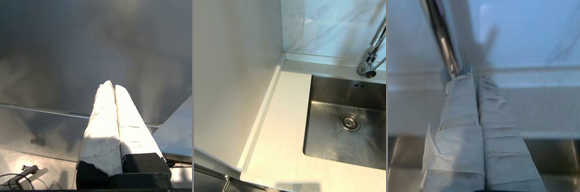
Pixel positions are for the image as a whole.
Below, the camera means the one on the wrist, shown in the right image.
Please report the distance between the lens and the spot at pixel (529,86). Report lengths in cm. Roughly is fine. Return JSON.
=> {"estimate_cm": 41}
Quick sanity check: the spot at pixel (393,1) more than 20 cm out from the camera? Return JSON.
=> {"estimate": true}
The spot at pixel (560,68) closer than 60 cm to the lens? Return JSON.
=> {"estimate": true}
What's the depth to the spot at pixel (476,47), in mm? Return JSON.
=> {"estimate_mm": 341}
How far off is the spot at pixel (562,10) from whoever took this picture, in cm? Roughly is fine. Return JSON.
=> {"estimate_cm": 28}
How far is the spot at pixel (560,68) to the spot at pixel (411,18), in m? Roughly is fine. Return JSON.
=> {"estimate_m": 0.24}
